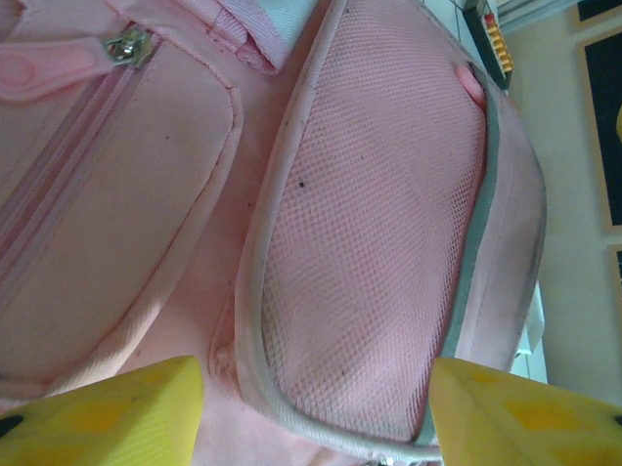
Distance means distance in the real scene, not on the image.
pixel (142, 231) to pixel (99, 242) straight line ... 11 millimeters.
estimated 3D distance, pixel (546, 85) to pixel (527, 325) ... 460 millimeters.
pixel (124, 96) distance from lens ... 111 millimeters.
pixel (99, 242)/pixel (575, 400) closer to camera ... Pixel (575, 400).
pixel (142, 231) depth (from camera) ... 107 millimeters.
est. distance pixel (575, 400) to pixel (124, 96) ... 130 millimeters.
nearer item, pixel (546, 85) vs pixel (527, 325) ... Pixel (527, 325).
